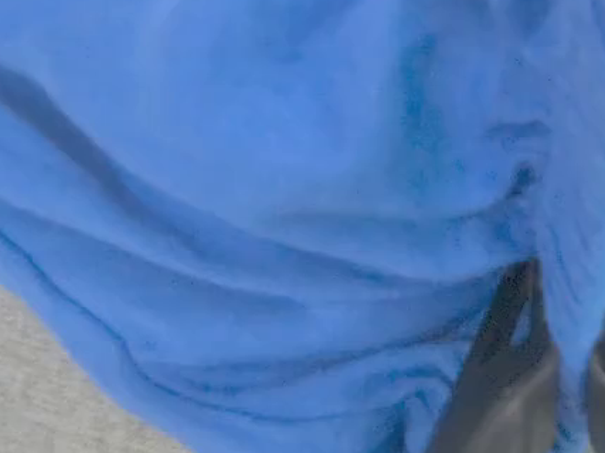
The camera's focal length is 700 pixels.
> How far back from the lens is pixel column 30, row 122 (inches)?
6.4 in.
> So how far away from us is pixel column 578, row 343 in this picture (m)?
0.081 m.
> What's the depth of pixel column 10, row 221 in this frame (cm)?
16.5 cm.
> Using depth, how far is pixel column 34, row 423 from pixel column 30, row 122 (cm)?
6.4 cm.
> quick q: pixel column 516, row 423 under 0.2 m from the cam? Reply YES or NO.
YES.
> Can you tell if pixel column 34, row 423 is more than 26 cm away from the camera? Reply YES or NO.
NO.
